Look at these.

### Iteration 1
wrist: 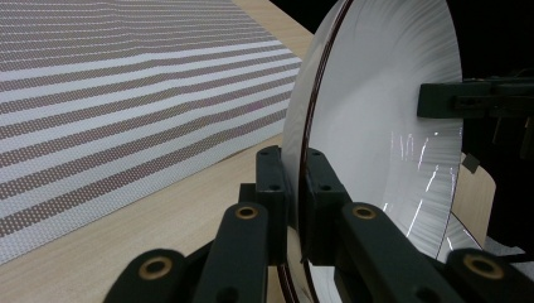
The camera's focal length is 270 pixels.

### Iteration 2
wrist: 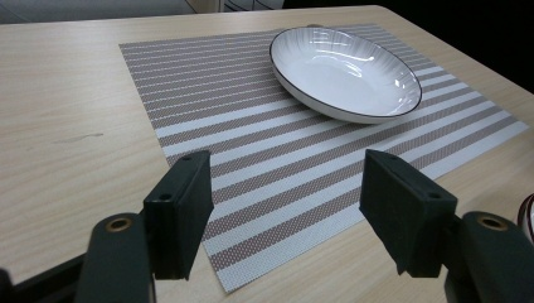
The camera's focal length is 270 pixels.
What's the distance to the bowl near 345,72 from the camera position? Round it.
Around 0.36 m.
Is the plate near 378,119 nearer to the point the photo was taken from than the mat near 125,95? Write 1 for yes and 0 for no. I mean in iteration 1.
1
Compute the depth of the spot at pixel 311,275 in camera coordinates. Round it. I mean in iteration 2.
Around 0.18 m.
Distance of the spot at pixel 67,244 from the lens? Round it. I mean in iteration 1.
Around 0.15 m.
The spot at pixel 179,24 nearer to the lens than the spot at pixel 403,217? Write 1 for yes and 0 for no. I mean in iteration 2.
0
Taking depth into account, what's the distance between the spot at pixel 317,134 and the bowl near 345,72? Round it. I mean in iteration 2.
Around 0.13 m.
